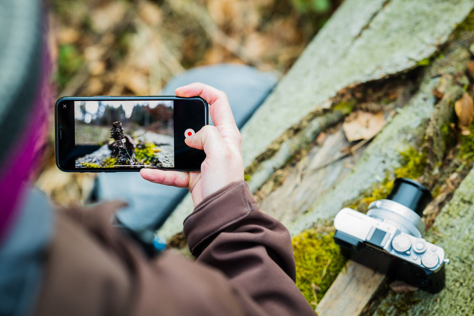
Input: Who's closer to the camera, the digital camera or the black smartphone?
Output: The digital camera
Input: What's your best estimate of how long the black smartphone is? No need to be exact.
Output: Approx. 16 centimeters
Input: Depth reading at the camera lens located at x=403, y=206? No need to be exact.
Output: Approx. 39 centimeters
Input: Wider than 13 centimeters? I mean the camera lens located at x=403, y=206.
Output: No
Input: How wide is the digital camera, so I know how far to open the claw? No need to be exact.
Output: Approx. 11 centimeters
